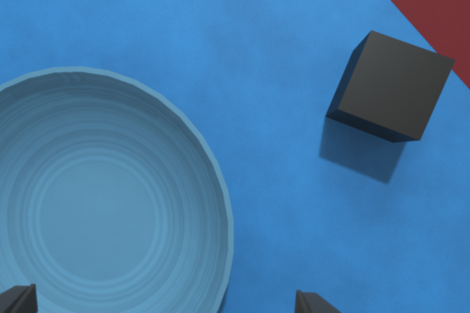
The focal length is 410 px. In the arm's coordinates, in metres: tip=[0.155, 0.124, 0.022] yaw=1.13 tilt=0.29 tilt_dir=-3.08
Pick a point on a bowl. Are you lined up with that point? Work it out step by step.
Bowl: at (78, 200)
Going straight down, the gripper lands at: (212, 229)
Offset right in the picture ~ -0.091 m
Offset up in the picture ~ 0.010 m
Picture right, in the arm's axes = (cos(yaw), sin(yaw)) = (cos(1.13), sin(1.13)) = (0.427, 0.904)
Picture up, in the arm's axes = (-sin(yaw), cos(yaw)) = (-0.904, 0.427)
Move = offset right * picture right + offset up * picture up = -0.091 * (0.427, 0.904) + 0.010 * (-0.904, 0.427) = (-0.048, -0.078) m
New position = tip + move = (0.155, 0.124) + (-0.048, -0.078) = (0.107, 0.046) m
Distance to move = sqrt((-0.048)**2 + (-0.078)**2) = 0.092 m
Lined up (within 0.02 m)? 0.092 >= 0.02, so no
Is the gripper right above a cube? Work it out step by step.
Cube: at (390, 88)
Going straight down, the gripper lands at: (212, 229)
Offset right in the picture ~ 0.090 m
Offset up in the picture ~ 0.079 m
Picture right, in the arm's axes = (cos(yaw), sin(yaw)) = (cos(1.13), sin(1.13)) = (0.427, 0.904)
Picture up, in the arm's axes = (-sin(yaw), cos(yaw)) = (-0.904, 0.427)
Move = offset right * picture right + offset up * picture up = 0.090 * (0.427, 0.904) + 0.079 * (-0.904, 0.427) = (-0.033, 0.115) m
New position = tip + move = (0.155, 0.124) + (-0.033, 0.115) = (0.122, 0.239) m
Distance to move = sqrt((-0.033)**2 + 0.115**2) = 0.120 m
Lined up (within 0.02 m)? 0.120 >= 0.02, so no
